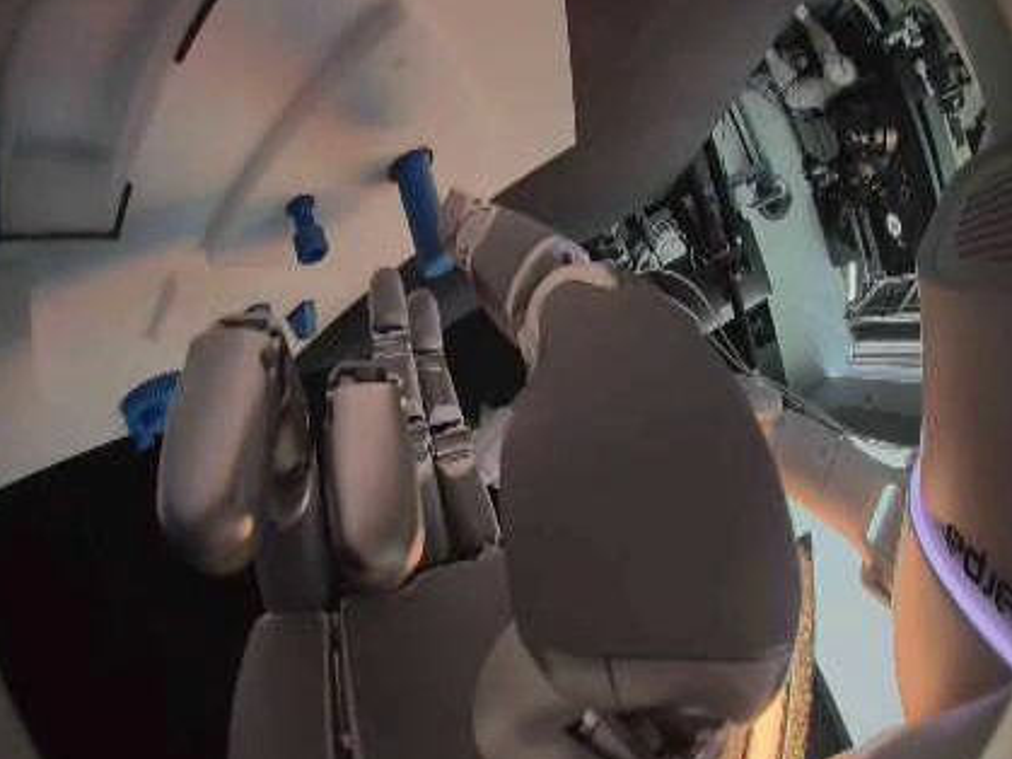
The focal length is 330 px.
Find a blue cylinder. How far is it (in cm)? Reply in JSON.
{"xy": [411, 172], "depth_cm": 12.7}
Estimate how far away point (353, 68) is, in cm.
7.9
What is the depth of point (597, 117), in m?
0.193
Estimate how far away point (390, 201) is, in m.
0.157
